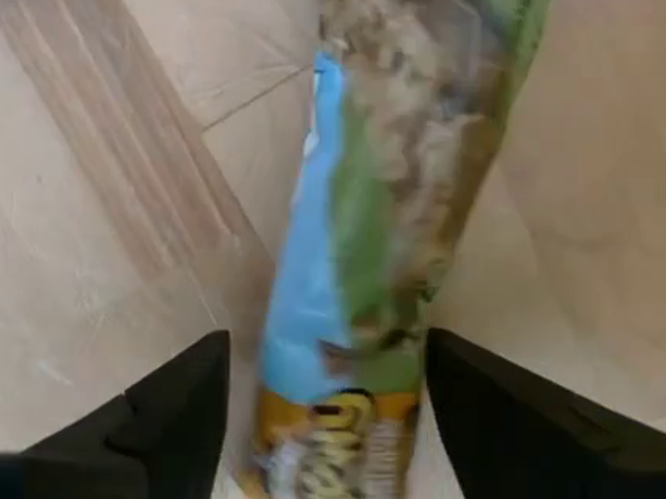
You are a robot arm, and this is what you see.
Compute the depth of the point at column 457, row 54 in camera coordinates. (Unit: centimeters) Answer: It's roughly 7.0 cm from the lens.
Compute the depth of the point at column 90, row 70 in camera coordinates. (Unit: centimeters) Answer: It's roughly 7.7 cm from the lens.
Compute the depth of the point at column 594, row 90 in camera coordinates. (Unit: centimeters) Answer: It's roughly 8.2 cm from the lens.
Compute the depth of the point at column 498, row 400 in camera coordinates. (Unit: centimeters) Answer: It's roughly 7.9 cm from the lens.
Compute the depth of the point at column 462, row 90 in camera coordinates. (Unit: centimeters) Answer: It's roughly 7.2 cm from the lens.
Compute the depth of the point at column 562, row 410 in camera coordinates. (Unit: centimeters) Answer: It's roughly 7.2 cm from the lens.
